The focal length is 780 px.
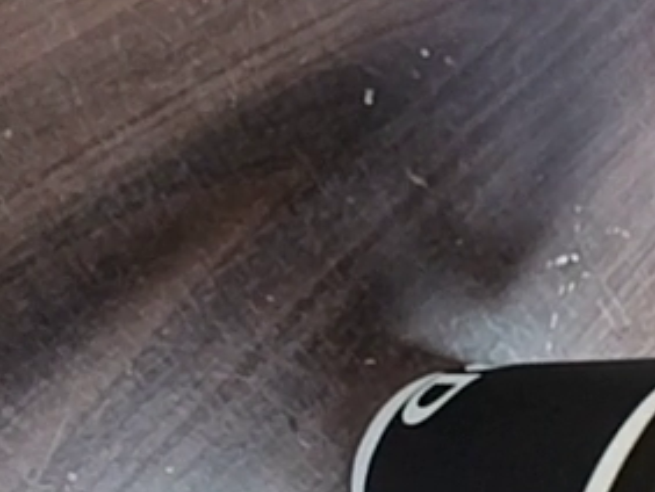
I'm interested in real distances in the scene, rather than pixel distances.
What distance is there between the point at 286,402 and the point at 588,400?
8.3 centimetres

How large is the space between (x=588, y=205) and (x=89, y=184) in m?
0.143

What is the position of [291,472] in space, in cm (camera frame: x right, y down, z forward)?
(-1.0, 5.5, 18.6)

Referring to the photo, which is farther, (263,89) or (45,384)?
(263,89)

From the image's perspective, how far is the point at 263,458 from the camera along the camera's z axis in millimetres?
184

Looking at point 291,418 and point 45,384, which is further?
point 291,418

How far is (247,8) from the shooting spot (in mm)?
188

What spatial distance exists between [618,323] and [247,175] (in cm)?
12.4

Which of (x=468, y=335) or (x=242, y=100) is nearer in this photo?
(x=242, y=100)

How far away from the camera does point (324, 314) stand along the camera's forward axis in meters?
0.192

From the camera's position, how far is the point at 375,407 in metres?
0.196

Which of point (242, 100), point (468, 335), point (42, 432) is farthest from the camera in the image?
point (468, 335)

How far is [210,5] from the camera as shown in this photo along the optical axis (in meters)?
0.183

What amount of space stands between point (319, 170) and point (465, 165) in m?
0.043

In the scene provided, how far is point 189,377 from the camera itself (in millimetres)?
178

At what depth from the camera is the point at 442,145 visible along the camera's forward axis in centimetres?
20.7

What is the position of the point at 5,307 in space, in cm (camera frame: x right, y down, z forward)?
(-7.1, 1.3, 16.3)

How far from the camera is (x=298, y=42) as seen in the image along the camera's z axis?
0.630 ft

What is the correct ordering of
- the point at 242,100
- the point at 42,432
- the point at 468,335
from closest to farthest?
the point at 42,432 < the point at 242,100 < the point at 468,335

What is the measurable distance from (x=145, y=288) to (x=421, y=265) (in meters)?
0.072

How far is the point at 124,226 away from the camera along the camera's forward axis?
17.4 centimetres

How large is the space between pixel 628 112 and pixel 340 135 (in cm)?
10.2

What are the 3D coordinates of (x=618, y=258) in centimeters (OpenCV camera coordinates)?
(9.0, 0.4, 23.0)
